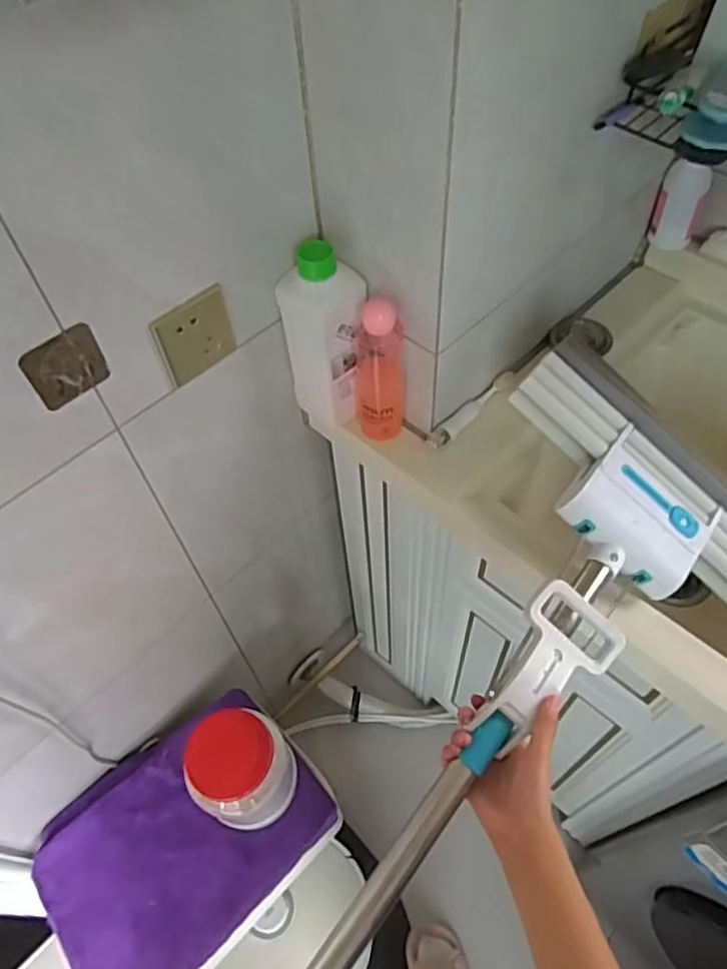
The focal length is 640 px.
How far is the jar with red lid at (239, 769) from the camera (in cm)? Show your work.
Edge pixels: (242, 708), (242, 830)
Real size: about 18.2 cm
Size in pixels = 830 - 708 = 122 px
Distance = focal length * real size / size in pixels = 640 * 18.2 / 122 = 95.5 cm
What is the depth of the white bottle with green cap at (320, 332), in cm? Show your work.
Edge pixels: (328, 242), (308, 416)
Real size: about 21.3 cm
Size in pixels = sqrt((328 - 308)^2 + (416 - 242)^2) = 175 px
Distance = focal length * real size / size in pixels = 640 * 21.3 / 175 = 77.9 cm
